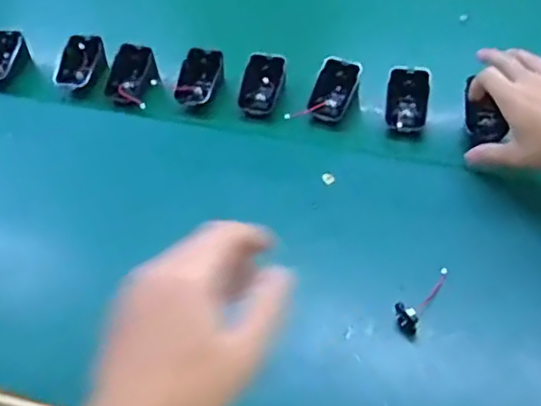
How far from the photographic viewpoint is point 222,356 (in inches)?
12.86

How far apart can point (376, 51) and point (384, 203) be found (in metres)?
0.27

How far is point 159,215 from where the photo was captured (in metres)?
0.65

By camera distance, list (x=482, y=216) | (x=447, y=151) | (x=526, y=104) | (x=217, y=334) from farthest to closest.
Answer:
(x=447, y=151) → (x=482, y=216) → (x=526, y=104) → (x=217, y=334)

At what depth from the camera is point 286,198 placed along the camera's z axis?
623mm

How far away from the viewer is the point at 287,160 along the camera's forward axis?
0.63 meters

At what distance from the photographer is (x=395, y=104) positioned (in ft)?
2.09

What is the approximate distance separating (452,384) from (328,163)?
0.788 feet

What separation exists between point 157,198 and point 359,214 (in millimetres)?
215

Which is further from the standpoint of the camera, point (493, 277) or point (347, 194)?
point (347, 194)

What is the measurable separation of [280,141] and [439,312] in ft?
0.79

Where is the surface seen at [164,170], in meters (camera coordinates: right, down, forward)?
(-0.111, -0.037, 0.672)

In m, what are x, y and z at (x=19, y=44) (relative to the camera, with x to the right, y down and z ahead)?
(-0.304, -0.196, 0.764)

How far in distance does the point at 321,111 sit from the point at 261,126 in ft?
0.22

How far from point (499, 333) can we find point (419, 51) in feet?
1.30

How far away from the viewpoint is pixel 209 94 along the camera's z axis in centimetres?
68.5

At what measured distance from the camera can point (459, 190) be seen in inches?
22.89

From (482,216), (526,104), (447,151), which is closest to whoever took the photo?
(526,104)

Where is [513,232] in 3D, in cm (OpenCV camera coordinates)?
(22.1, 2.6, 54.2)

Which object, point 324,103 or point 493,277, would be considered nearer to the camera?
point 493,277

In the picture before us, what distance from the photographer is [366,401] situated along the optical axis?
489mm

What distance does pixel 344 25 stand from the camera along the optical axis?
2.548ft
